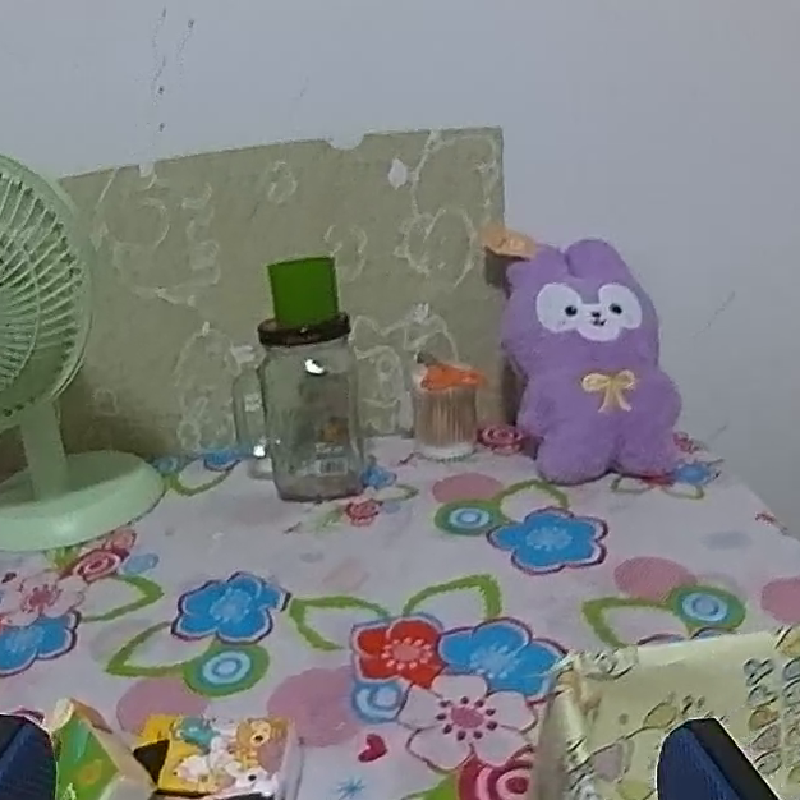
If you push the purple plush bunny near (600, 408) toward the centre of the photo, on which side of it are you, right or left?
Right
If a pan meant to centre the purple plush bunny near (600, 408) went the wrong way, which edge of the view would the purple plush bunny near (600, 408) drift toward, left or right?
Right
